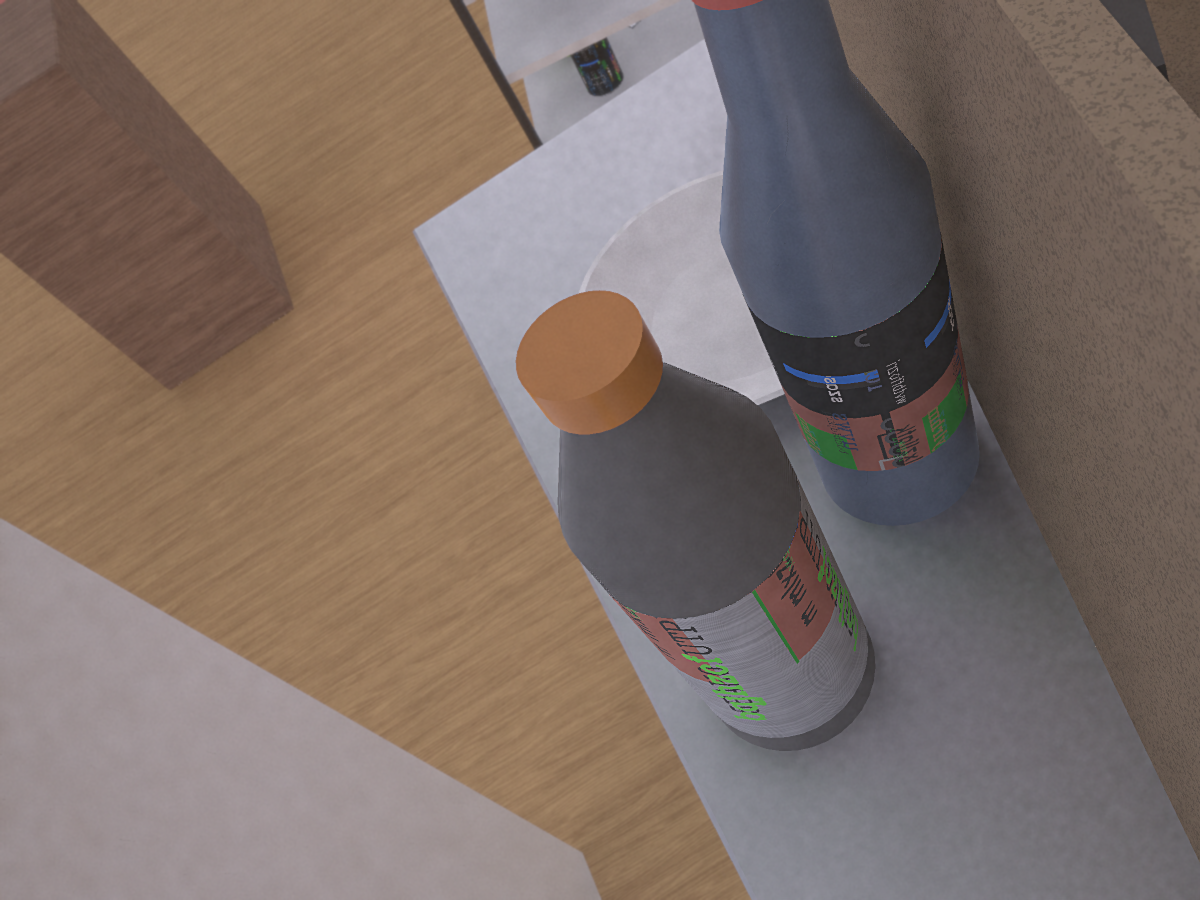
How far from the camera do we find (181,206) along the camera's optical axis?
1.987 meters

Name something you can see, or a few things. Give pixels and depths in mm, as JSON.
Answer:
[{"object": "bottle", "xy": [697, 526], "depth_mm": 240}]

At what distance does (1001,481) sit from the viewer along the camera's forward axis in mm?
372

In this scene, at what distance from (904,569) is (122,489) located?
2.088m

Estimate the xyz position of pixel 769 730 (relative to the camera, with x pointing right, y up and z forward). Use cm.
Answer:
(5.5, -9.2, 33.3)

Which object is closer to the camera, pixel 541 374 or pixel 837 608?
pixel 541 374

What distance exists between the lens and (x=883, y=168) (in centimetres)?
26.1

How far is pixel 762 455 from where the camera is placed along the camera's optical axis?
249 millimetres

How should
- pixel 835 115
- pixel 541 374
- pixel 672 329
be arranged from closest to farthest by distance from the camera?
pixel 541 374, pixel 835 115, pixel 672 329

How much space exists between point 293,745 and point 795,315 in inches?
25.78

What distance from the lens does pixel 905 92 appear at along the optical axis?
0.308 m

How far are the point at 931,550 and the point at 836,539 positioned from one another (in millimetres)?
35

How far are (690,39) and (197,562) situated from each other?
1300 millimetres

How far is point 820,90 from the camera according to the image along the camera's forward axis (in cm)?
24.3

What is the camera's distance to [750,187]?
0.266m

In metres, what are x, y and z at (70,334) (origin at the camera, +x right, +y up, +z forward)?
(-1.331, 0.290, 2.558)

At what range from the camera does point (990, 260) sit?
273mm

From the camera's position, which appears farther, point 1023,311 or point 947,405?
point 947,405
